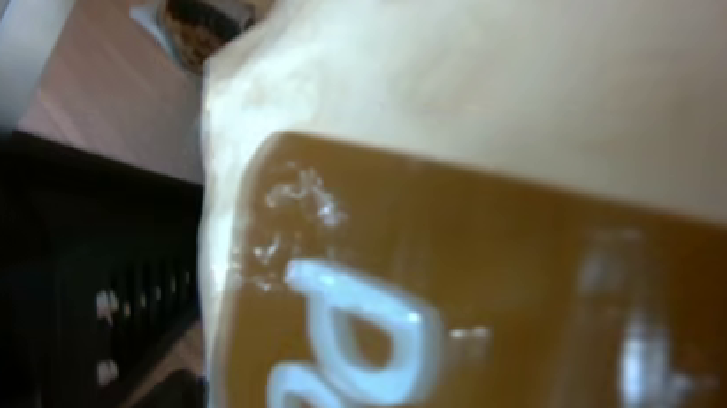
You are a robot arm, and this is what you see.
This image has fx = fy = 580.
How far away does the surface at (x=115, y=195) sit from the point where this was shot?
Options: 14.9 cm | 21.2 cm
14.9 cm
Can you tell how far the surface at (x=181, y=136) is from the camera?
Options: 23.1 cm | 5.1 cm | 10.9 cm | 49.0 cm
23.1 cm
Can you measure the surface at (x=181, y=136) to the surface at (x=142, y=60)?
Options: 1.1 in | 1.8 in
1.8 in
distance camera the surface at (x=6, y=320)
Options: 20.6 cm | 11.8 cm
11.8 cm
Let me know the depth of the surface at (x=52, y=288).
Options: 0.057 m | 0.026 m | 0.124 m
0.124 m
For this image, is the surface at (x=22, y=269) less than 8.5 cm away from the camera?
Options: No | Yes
No
